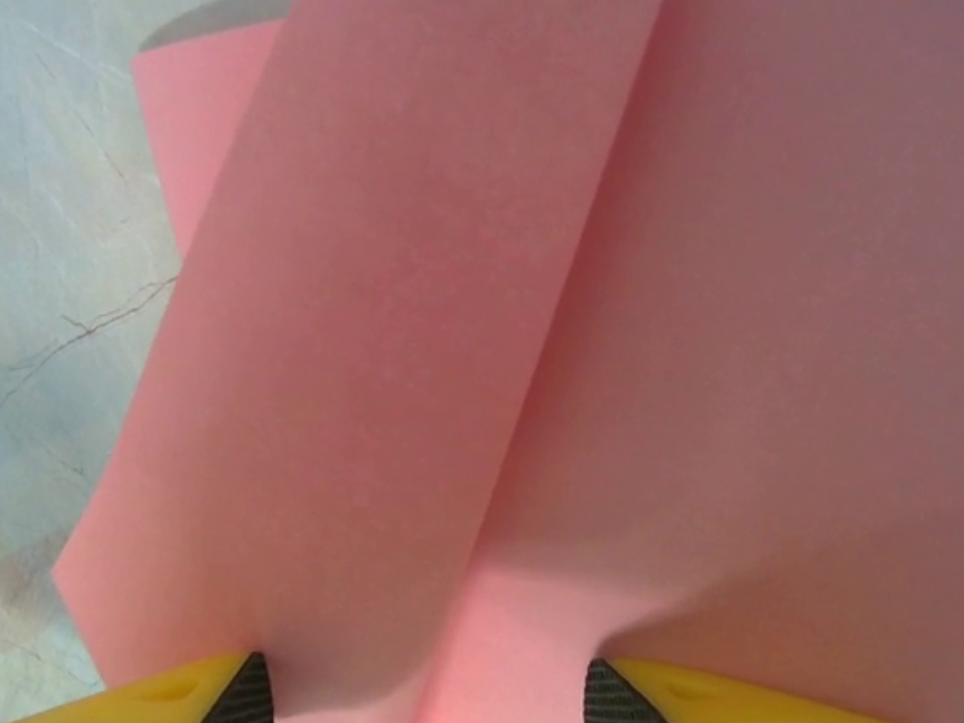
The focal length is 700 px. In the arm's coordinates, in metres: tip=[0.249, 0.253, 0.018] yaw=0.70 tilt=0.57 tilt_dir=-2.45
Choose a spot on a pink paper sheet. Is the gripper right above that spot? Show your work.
Pink paper sheet: pixel (744, 491)
Going straight down, the gripper lands at: (463, 651)
Offset right in the picture ≈ 0.031 m
Offset up in the picture ≈ 0.035 m
Picture right, in the arm's axes = (cos(yaw), sin(yaw)) = (cos(0.70), sin(0.70)) = (0.765, 0.644)
Picture up, in the arm's axes = (-sin(yaw), cos(yaw)) = (-0.644, 0.765)
Move = offset right × picture right + offset up × picture up = 0.031 × (0.765, 0.644) + 0.035 × (-0.644, 0.765) = (0.001, 0.047) m
New position = tip + move = (0.249, 0.253) + (0.001, 0.047) = (0.250, 0.300) m
Length of the move = √(0.001² + 0.047²) = 0.047 m
Lined up (within 0.02 m)? 0.047 ≥ 0.02, so no
